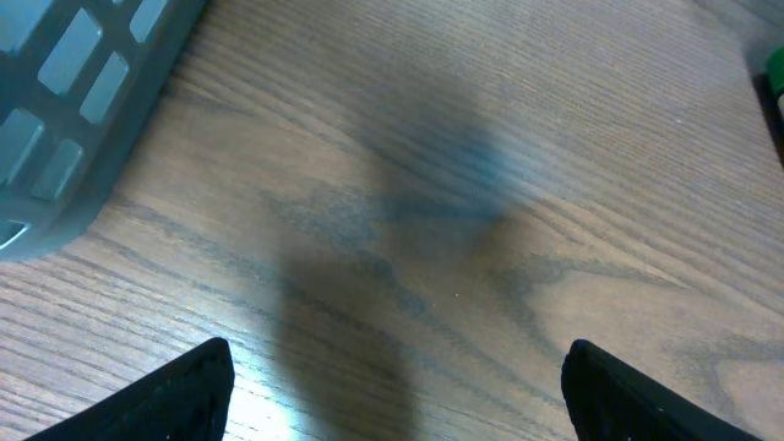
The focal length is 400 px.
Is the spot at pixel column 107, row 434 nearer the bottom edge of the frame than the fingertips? yes
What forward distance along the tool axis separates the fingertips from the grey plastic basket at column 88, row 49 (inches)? around 2.8 inches
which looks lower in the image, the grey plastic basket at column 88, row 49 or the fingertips the fingertips
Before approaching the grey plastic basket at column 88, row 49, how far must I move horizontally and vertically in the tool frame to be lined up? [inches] left by 4.0 inches, up by 2.6 inches
